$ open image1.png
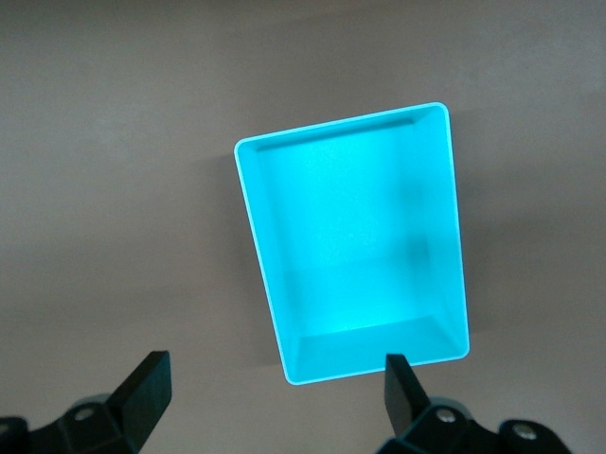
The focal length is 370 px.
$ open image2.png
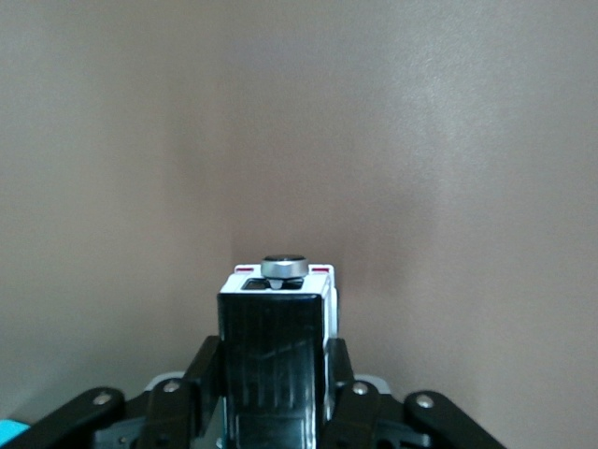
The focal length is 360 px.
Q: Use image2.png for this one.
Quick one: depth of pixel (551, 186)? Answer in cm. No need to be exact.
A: 17 centimetres
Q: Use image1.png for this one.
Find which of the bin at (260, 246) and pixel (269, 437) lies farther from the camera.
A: pixel (269, 437)
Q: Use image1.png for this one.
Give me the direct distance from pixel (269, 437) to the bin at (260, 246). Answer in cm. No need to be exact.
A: 32 centimetres
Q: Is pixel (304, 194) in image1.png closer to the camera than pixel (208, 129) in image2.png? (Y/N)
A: N
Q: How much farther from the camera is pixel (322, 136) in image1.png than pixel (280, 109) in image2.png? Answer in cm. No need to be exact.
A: 24 centimetres
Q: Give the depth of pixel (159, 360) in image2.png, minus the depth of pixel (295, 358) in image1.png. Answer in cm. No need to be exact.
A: -24 centimetres
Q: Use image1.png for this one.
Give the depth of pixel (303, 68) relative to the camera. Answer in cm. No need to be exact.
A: 43 centimetres
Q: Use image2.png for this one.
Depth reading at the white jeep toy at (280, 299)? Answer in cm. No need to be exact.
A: 13 centimetres
